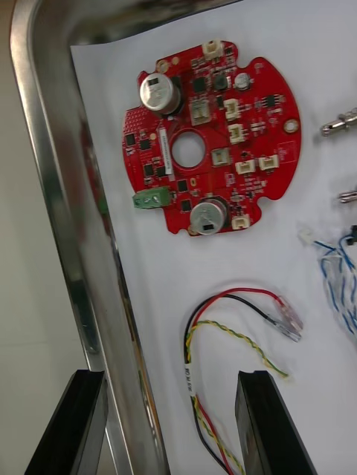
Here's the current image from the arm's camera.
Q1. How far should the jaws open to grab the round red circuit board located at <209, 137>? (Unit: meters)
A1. 0.090

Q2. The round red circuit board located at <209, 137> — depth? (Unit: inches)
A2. 5.7

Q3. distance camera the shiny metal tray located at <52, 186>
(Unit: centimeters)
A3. 14.0

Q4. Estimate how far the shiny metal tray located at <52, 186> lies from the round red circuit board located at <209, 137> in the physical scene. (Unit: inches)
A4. 3.1

